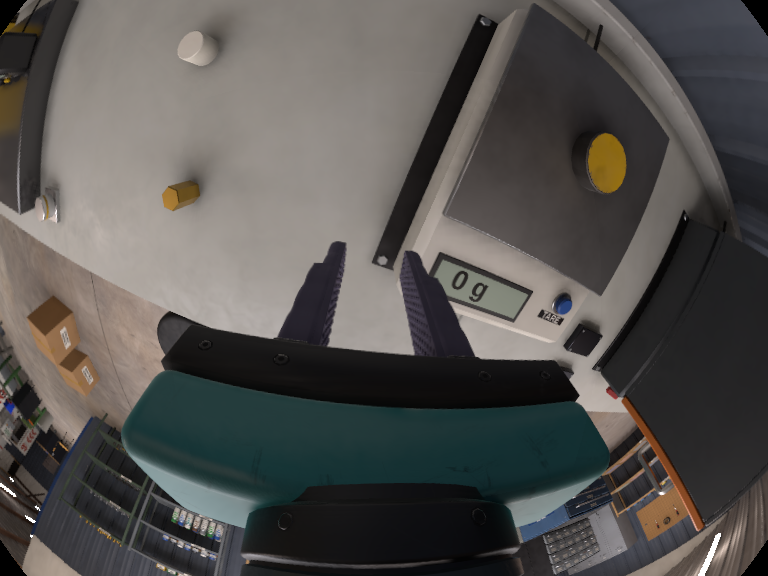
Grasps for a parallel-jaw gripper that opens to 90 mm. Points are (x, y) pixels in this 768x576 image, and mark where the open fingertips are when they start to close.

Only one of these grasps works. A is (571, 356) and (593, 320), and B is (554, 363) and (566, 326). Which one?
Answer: A

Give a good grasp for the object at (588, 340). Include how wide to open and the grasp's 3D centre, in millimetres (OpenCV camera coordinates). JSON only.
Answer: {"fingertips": [[570, 355], [594, 321]], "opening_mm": 85, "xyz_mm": [387, 99, 437]}

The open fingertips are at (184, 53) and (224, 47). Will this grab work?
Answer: Yes

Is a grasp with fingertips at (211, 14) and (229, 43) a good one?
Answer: No

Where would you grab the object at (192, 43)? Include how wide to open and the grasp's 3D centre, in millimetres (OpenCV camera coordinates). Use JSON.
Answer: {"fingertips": [[190, 71], [217, 31]], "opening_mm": 61, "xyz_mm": [-223, -293, 198]}

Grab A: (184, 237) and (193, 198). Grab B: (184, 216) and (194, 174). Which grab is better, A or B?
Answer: B

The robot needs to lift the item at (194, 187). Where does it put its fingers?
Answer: [[181, 174], [189, 212]]

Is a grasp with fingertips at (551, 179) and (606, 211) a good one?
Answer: No

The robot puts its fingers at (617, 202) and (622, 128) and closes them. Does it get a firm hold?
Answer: No

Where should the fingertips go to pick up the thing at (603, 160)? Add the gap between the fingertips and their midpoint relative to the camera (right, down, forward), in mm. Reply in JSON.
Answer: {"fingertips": [[592, 201], [594, 120]], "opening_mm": 85, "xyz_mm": [212, -128, 201]}

